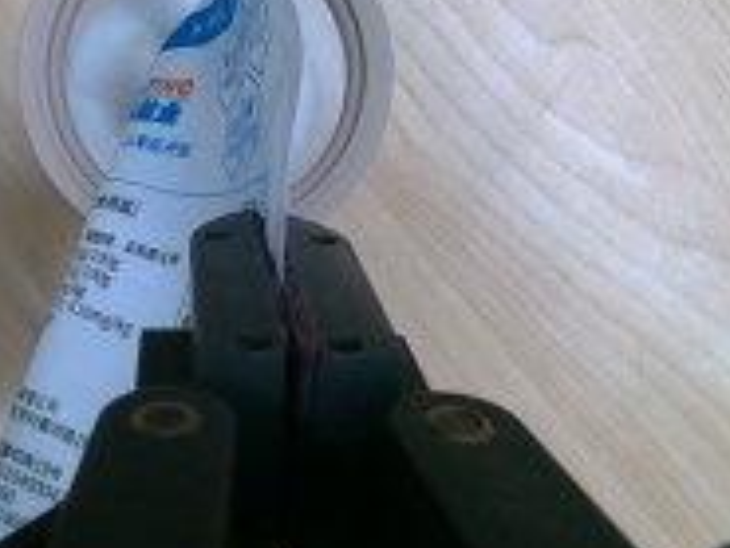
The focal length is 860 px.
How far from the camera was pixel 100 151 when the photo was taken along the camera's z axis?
17.7 centimetres

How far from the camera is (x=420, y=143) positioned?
0.934 feet

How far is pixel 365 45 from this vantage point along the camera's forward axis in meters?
0.18

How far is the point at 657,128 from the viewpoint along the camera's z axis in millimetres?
302

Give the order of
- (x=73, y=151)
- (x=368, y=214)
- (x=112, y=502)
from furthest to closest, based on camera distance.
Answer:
(x=368, y=214) > (x=73, y=151) > (x=112, y=502)

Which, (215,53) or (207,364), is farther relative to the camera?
(215,53)

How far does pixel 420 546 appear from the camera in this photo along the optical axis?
71 millimetres

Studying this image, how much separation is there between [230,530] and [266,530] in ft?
0.07

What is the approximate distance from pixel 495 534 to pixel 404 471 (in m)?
0.01

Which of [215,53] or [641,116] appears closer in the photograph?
[215,53]

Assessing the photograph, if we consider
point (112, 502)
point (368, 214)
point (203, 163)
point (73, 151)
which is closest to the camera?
point (112, 502)

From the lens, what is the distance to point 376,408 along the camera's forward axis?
0.08m

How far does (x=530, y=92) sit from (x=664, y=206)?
0.06 meters

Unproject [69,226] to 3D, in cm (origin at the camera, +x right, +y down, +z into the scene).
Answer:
(-9.4, -1.5, 26.1)

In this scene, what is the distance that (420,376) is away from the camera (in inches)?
3.50

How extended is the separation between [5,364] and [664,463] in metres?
0.23

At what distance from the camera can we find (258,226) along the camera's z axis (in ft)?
0.40

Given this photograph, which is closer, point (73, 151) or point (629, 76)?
point (73, 151)

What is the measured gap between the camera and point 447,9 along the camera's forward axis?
0.28m

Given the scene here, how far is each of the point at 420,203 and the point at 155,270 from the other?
159 millimetres

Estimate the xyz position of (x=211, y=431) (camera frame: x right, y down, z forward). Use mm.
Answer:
(-13, 13, 71)

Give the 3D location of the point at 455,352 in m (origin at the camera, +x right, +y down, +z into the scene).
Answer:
(0.028, 0.026, 0.297)

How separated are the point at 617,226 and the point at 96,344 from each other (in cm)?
21.2
